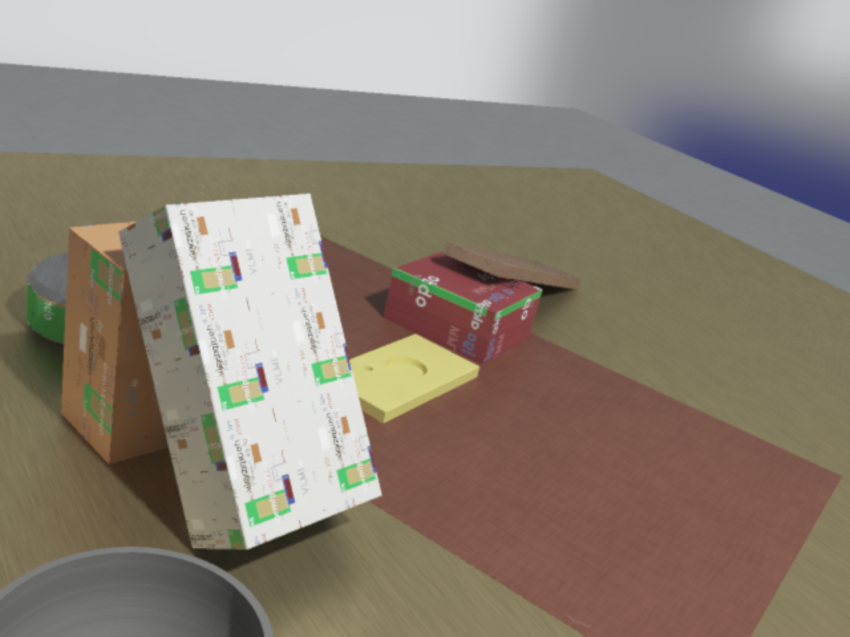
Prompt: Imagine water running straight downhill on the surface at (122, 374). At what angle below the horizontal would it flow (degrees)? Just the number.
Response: 90

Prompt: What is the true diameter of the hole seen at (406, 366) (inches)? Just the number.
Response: 1.1

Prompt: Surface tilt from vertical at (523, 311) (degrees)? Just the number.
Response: 0

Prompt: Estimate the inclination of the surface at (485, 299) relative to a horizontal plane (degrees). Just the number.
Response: 0

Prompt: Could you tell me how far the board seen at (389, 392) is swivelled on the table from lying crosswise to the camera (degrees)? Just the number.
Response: 53

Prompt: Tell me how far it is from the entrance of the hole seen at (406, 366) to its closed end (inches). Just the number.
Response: 0.2

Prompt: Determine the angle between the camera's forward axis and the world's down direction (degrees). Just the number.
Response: 66

